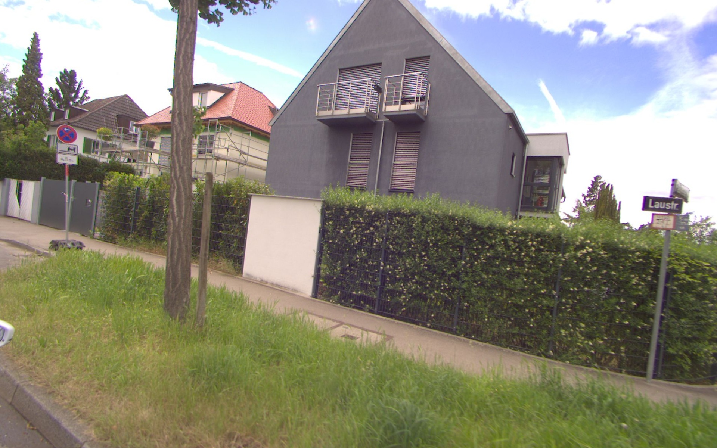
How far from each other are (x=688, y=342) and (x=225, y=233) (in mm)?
8490

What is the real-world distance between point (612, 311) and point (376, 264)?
352 centimetres

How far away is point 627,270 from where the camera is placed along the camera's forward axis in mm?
5130

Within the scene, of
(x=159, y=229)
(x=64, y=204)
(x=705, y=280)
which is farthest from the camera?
(x=64, y=204)

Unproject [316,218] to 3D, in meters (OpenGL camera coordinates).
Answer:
(-0.82, 0.28, -6.90)

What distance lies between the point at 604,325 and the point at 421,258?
2.90 m

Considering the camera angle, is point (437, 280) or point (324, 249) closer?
point (437, 280)

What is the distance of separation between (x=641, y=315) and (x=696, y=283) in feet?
2.54

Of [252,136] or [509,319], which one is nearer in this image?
[509,319]

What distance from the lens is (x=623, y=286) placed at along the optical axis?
517cm

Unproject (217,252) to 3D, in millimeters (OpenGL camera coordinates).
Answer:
(-3192, -401, -8255)

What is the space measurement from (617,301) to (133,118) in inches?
1608

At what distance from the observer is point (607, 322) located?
5275 millimetres

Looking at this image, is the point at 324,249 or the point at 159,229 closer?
the point at 324,249

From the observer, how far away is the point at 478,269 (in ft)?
18.1

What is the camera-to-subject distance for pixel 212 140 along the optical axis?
22950 mm

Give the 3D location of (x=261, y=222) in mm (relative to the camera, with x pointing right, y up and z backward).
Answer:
(-2044, 231, -7631)

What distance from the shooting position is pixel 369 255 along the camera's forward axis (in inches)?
255

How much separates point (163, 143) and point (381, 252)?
22966mm

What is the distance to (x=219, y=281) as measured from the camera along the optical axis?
7150 mm

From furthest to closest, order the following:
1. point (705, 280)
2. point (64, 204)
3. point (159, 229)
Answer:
point (64, 204) → point (159, 229) → point (705, 280)

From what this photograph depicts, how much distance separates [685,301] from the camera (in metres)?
5.15

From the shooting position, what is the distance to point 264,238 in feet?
24.8
